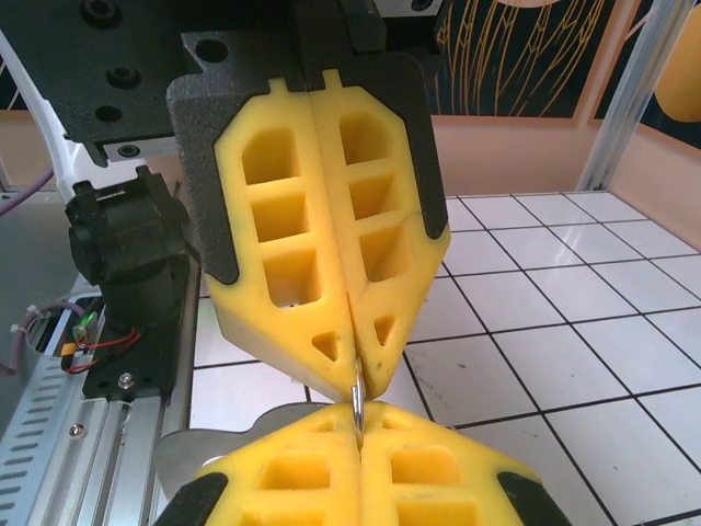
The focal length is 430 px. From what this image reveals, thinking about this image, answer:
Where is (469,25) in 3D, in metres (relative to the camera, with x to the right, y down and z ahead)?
(0.178, -0.360, 0.640)

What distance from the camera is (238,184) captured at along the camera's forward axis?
80 millimetres

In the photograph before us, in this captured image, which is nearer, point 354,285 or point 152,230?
point 354,285

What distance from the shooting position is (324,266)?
0.275 ft

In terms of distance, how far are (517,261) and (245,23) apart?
0.545m

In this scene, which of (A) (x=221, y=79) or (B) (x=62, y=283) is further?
(B) (x=62, y=283)

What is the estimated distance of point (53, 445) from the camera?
323 millimetres

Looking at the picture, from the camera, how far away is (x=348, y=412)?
84 mm

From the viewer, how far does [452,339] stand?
0.448m

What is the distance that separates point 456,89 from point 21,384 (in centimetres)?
67.6

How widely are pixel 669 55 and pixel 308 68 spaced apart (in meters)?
0.857

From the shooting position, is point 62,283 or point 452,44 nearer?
point 62,283

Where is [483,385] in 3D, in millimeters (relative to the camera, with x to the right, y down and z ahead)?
(124, 109, 401)

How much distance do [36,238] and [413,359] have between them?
1.584 feet

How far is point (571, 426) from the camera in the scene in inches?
14.64

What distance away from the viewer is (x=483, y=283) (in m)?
0.530

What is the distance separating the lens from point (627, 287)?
54.3 cm

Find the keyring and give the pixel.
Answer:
[358,396]
